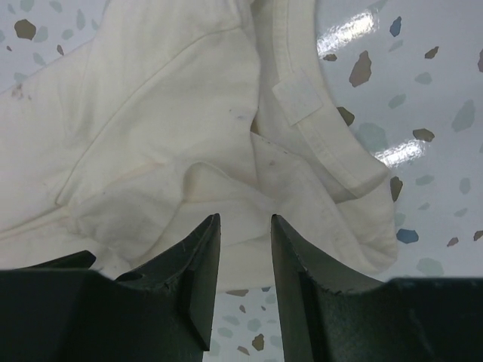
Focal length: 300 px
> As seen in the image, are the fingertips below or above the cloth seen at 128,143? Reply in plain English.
The fingertips appear below the cloth seen at 128,143 in the image.
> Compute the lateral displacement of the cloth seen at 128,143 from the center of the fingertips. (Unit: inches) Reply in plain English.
Seen from the wrist camera, the cloth seen at 128,143 is offset from the fingertips by 3.8 in left.
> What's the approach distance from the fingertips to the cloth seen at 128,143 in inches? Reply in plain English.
The forward distance from the fingertips along the tool axis to the cloth seen at 128,143 is 4.0 in.
